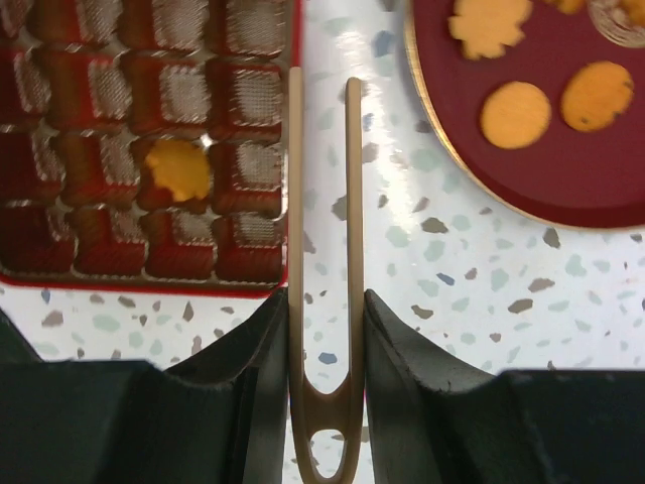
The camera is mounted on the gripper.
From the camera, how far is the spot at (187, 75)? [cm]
22.6 cm.
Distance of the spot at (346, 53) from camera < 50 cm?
Yes.
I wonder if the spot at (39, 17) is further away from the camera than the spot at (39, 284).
No.
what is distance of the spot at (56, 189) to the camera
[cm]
26.1 cm.
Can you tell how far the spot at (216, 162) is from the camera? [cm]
23.7 cm.
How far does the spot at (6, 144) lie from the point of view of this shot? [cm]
23.4 cm.
